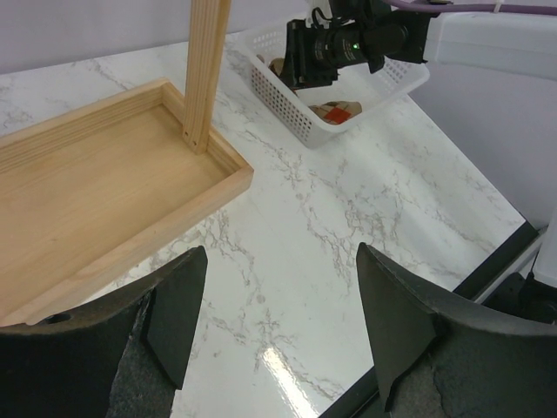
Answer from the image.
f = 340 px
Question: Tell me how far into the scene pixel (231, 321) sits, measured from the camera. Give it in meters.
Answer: 0.467 m

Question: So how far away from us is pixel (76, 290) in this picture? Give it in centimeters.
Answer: 39.6 cm

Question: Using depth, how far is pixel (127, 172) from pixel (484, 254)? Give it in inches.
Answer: 25.8 in

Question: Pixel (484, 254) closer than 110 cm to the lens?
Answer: yes

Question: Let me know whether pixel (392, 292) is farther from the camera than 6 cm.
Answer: yes

